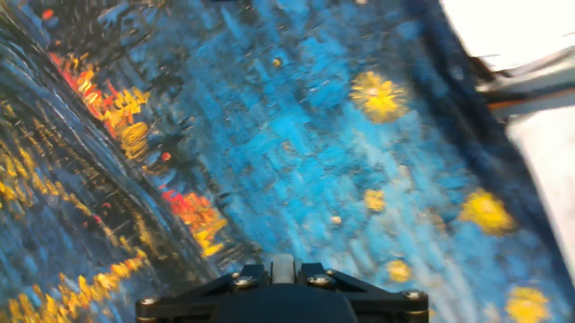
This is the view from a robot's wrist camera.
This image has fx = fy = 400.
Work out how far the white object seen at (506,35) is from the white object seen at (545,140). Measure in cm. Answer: About 12.5 cm, straight-line.
